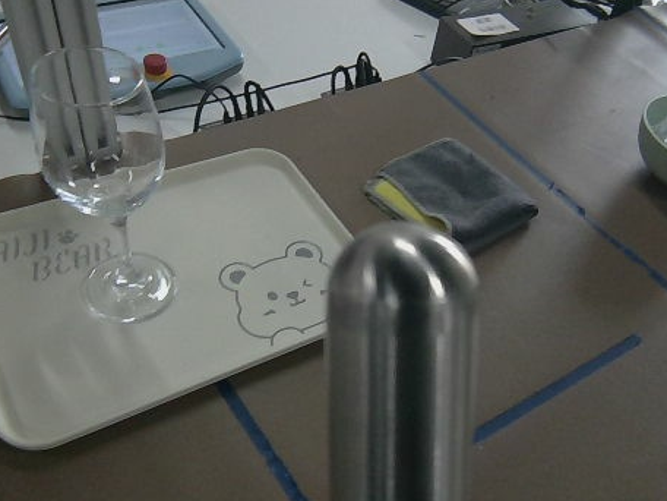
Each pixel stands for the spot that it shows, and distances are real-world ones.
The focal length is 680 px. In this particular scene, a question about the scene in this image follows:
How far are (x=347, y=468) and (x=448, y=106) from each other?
0.709 metres

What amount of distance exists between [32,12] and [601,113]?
23.72 inches

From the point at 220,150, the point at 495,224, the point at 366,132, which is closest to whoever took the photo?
the point at 495,224

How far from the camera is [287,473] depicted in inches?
17.61

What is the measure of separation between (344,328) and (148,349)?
1.440 ft

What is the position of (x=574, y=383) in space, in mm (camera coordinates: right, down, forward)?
(188, 104, 525)

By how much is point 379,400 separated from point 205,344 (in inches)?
17.18

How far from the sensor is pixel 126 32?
0.933 m

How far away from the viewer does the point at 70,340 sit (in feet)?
1.631

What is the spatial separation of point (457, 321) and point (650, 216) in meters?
0.662

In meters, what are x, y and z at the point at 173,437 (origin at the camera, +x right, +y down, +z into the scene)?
(-0.108, 0.126, 0.455)

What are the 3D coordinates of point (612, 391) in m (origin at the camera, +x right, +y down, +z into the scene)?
(0.217, 0.110, 0.523)

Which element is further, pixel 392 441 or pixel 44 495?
pixel 44 495

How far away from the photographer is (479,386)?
513 mm

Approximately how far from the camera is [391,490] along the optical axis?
8.8 cm

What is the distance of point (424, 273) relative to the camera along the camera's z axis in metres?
0.084

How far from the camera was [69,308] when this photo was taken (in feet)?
1.694

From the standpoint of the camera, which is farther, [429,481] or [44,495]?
[44,495]

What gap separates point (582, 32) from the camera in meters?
0.923

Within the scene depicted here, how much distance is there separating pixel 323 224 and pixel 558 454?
27.1 cm

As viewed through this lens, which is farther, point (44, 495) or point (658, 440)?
point (658, 440)

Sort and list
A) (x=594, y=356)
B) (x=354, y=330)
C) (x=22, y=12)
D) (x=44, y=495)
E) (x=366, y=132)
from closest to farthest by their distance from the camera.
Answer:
(x=354, y=330) < (x=44, y=495) < (x=22, y=12) < (x=594, y=356) < (x=366, y=132)

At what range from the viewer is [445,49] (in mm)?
997
